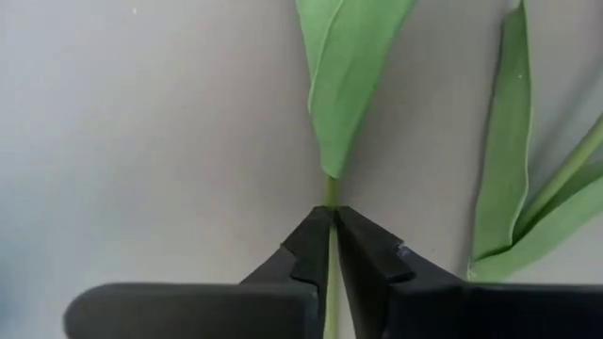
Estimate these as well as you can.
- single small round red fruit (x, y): single small round red fruit not found
